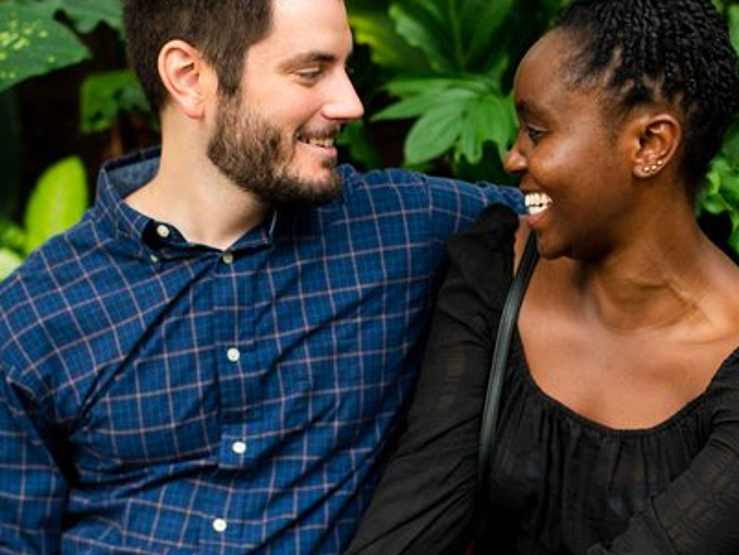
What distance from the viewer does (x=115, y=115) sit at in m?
3.11

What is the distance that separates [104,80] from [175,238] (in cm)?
109

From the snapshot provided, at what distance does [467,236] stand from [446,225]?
11cm

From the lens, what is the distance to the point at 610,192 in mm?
1827

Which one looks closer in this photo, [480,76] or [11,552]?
[11,552]

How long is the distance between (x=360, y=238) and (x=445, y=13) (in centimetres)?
70

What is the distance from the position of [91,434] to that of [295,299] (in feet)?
0.94

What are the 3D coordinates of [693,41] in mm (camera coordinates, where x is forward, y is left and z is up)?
(1795, -330, 239)

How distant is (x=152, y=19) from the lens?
205cm

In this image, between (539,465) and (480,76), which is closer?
(539,465)

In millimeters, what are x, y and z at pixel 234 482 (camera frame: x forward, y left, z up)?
(2041, 158, -240)

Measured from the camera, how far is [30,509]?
206 cm

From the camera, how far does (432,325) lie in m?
2.03

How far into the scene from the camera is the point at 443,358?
1971 millimetres

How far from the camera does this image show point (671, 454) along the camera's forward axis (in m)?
1.86

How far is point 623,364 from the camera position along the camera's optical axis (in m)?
1.91

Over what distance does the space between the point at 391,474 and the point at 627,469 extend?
0.26m

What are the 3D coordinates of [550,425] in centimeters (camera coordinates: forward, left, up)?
(191, -20, -16)

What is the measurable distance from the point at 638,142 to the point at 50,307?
2.31 ft

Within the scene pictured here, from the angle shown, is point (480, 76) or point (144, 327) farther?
point (480, 76)

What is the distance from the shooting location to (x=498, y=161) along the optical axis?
104 inches
